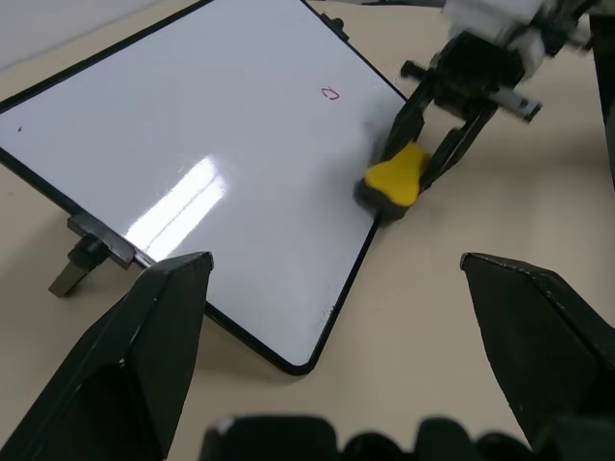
* **the drawings at (x=331, y=94) camera distance:** 31.3 cm
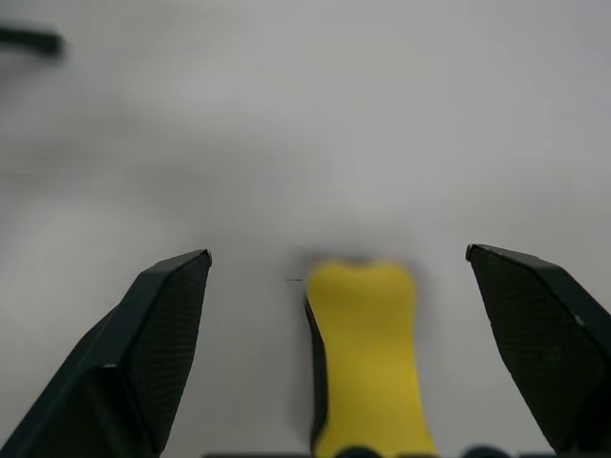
* **the spot at (x=543, y=281) camera distance:** 7.2 cm
